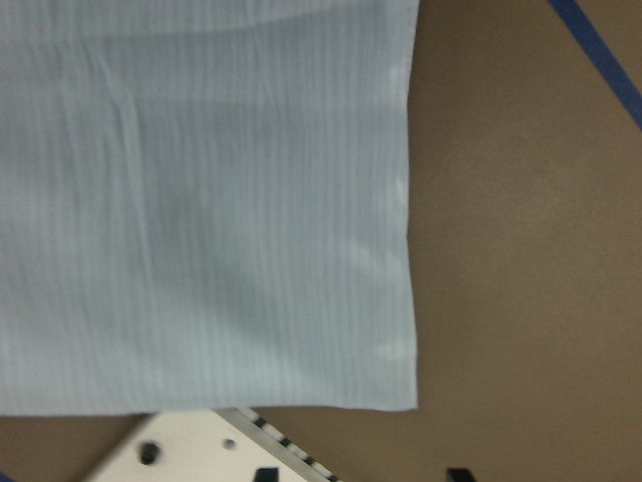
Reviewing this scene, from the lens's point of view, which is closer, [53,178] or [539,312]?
[53,178]

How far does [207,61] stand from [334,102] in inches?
2.27

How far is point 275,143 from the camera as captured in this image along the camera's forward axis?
0.210 m

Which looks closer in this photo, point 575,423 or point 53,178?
point 53,178

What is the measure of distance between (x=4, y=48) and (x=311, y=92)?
129mm

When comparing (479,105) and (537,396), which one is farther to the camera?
(537,396)

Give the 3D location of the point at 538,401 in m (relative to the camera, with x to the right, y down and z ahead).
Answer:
(0.120, 0.090, 0.257)

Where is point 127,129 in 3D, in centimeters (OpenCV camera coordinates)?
(-8.5, -4.9, 20.4)

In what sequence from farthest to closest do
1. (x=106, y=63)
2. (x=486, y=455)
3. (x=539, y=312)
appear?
(x=486, y=455)
(x=539, y=312)
(x=106, y=63)

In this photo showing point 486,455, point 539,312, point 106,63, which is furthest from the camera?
point 486,455

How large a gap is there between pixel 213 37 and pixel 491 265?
169 mm

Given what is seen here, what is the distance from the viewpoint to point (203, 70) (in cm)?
20.0

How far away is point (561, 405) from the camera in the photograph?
0.848ft

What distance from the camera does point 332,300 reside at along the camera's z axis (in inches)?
9.01

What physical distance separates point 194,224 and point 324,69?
9.1 cm

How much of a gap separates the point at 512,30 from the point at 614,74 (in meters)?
0.053

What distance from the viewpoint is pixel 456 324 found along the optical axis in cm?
24.1

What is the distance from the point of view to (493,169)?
0.221 meters

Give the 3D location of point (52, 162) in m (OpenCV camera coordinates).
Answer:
(-0.119, -0.034, 0.205)

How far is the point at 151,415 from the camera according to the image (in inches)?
9.69

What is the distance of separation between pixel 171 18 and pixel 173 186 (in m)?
0.071

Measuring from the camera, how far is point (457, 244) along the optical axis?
0.230m

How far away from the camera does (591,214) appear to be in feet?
0.756
